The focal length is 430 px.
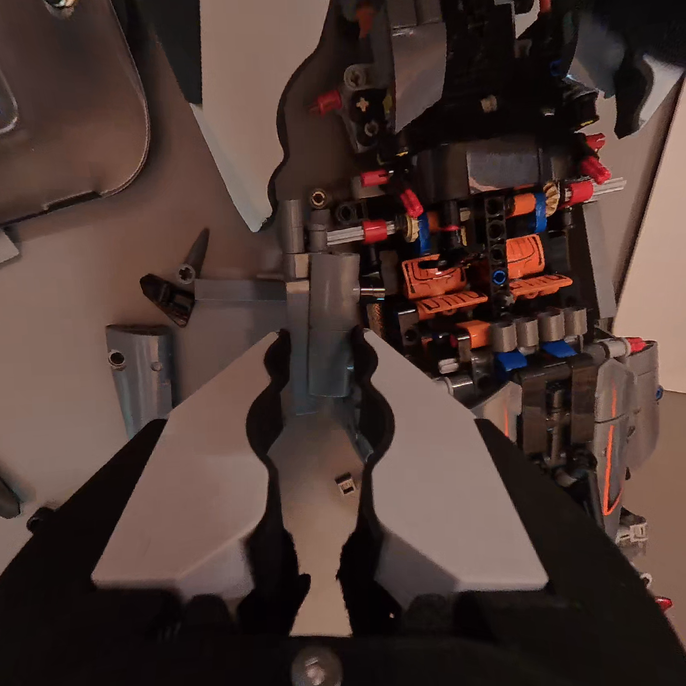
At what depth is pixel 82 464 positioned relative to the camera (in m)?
0.173

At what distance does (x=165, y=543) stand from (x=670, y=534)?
277 millimetres

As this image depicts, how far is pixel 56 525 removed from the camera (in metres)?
0.066

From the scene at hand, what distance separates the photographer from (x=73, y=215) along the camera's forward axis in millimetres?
162

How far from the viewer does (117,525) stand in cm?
6.6

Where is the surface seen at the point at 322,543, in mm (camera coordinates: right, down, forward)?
(-10, 97, 199)

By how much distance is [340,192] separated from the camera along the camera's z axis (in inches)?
7.06

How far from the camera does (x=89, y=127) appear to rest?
14.6 centimetres

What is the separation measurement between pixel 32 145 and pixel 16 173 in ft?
0.036

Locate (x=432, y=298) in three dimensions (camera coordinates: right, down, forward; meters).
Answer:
(0.033, -0.016, 0.165)

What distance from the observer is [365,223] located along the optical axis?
0.510 ft

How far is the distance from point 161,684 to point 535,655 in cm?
4.6

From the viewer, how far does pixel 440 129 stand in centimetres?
14.7

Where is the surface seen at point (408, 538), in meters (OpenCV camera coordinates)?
(0.010, 0.031, 0.067)

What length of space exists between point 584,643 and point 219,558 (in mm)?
51

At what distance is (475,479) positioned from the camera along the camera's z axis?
3.11 inches
